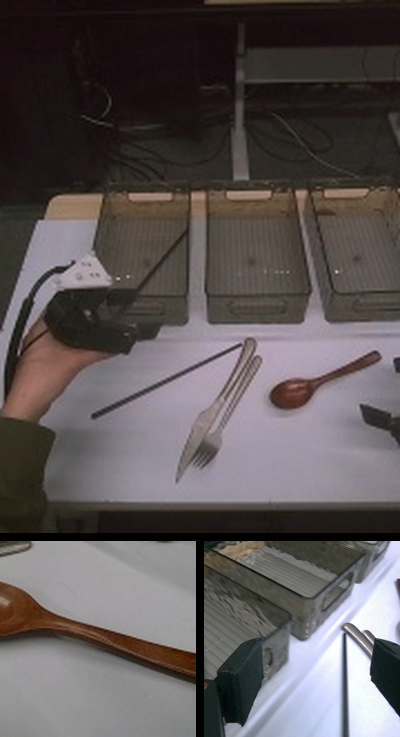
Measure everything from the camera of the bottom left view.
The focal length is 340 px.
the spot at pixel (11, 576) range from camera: 0.214 m
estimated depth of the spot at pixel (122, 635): 0.169 m
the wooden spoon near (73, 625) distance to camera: 0.172 m
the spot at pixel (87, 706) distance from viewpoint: 0.152 m
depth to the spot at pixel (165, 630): 0.179 m
